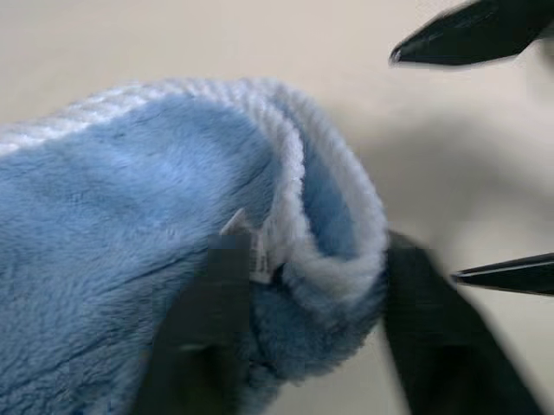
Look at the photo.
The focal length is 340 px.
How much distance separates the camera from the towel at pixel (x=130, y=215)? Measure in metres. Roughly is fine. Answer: 0.11 m
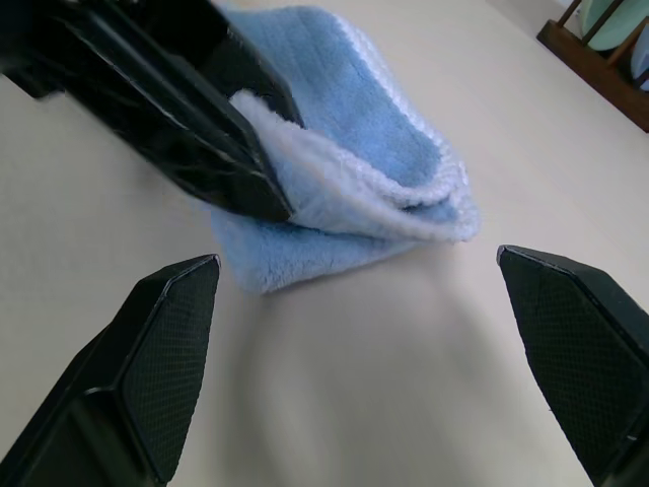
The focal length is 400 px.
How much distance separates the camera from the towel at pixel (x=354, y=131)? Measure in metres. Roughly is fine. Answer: 0.18 m
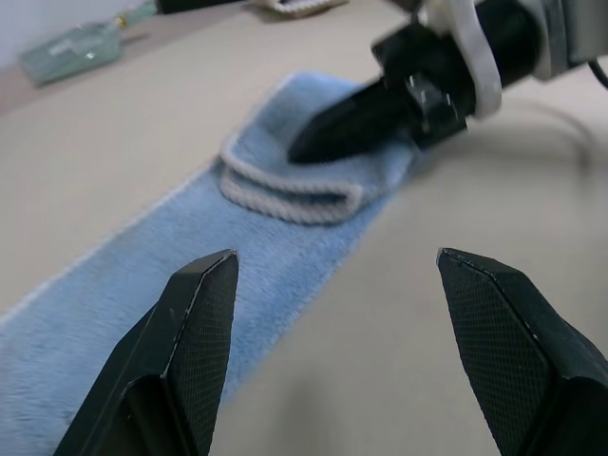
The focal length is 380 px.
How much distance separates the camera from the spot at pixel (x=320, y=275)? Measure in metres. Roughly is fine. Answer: 0.18 m
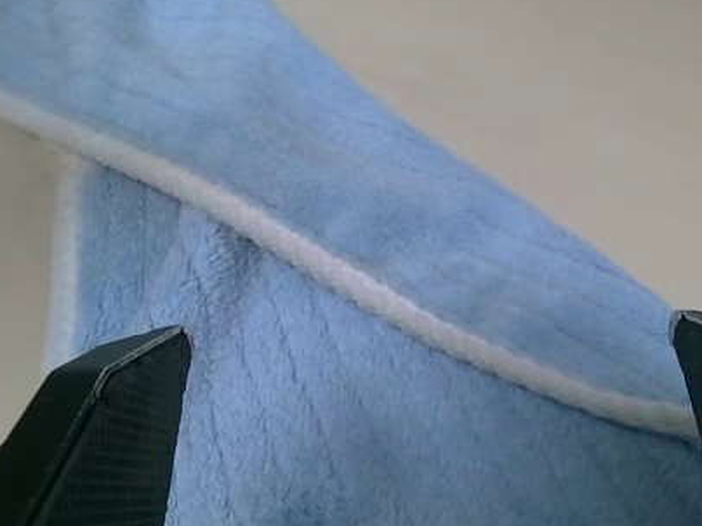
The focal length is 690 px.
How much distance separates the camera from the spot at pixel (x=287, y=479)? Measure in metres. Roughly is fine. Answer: 0.15 m
